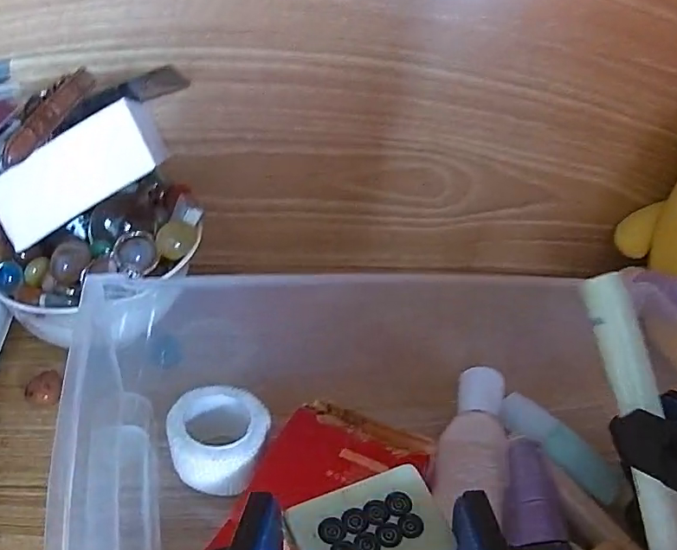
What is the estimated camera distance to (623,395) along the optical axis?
0.487 feet

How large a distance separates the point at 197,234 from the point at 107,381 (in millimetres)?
87

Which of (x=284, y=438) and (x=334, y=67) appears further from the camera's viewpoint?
(x=334, y=67)

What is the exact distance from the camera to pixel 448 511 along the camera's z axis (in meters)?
0.18

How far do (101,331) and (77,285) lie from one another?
0.05 meters

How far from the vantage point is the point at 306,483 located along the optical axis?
169 mm

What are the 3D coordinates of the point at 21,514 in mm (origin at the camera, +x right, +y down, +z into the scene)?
(-130, 89, 169)

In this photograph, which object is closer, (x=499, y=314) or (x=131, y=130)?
(x=131, y=130)

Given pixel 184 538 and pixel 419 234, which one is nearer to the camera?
pixel 184 538

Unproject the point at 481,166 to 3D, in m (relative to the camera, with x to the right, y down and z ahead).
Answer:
(0.086, -0.069, 0.315)

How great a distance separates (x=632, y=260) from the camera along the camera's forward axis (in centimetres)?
36.2

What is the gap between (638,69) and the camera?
0.28 metres

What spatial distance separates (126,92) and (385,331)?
15.3cm

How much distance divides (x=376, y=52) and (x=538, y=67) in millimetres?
96

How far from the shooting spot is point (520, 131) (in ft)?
1.00

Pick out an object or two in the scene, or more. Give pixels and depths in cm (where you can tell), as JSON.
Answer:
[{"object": "square tile", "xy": [368, 537], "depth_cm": 10.3}, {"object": "clear bin", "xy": [93, 472]}, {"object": "bottles", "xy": [479, 438], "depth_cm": 20.0}]

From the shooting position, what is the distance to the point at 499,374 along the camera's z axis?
0.758 ft

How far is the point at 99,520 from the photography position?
5.24 inches
